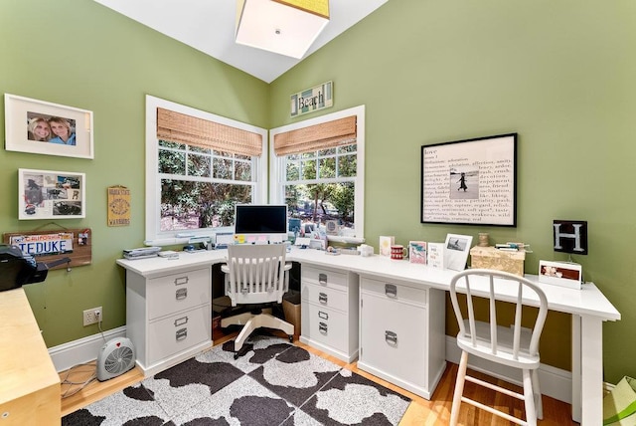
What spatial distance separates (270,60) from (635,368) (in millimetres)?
3734

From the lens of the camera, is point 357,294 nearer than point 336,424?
No

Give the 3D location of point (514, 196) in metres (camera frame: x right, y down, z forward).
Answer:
(1.34, -0.11, 1.95)

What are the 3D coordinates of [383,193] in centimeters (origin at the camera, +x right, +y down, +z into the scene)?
(59, -17, 257)

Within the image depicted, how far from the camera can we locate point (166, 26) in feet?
8.12

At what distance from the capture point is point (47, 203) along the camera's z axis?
77.5 inches

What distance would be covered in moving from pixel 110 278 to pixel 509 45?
3426 millimetres

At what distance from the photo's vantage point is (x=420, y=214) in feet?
7.71

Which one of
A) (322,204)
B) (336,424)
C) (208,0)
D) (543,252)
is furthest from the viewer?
(322,204)

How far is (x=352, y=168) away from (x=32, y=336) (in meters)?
2.48

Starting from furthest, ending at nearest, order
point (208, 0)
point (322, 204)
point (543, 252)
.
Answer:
point (322, 204), point (208, 0), point (543, 252)

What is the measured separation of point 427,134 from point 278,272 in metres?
1.66

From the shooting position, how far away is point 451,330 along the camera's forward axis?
2.22 meters

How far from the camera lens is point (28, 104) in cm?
191

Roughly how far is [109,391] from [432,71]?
3.25 metres

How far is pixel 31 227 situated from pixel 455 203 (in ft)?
9.88

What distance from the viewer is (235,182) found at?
3246 millimetres

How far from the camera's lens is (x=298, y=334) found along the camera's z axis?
2.56 metres

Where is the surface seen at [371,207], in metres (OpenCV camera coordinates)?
(0.49, -0.05, 2.65)

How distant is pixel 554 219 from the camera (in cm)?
183

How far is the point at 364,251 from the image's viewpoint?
248 centimetres

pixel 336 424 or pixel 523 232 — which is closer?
pixel 336 424

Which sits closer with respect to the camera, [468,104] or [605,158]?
[605,158]
